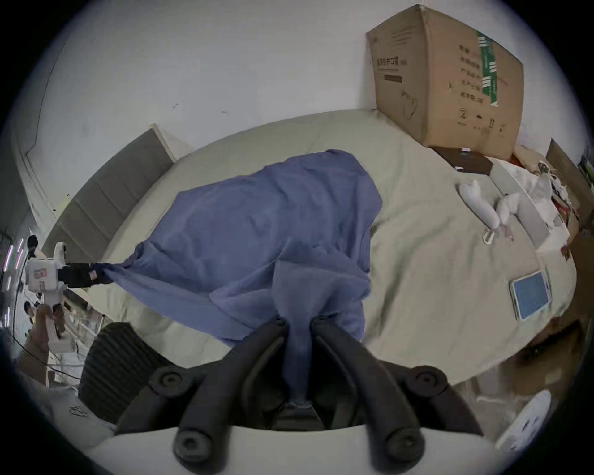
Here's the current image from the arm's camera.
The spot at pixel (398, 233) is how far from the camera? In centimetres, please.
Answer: around 25.8 cm
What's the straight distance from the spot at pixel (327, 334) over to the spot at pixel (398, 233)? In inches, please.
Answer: around 9.6 in
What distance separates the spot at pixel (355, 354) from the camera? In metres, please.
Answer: around 0.060 m
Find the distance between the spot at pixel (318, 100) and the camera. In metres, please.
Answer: around 0.819 m
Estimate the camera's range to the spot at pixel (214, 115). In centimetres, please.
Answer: around 89.2 cm
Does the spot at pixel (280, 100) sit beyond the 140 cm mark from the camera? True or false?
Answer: false
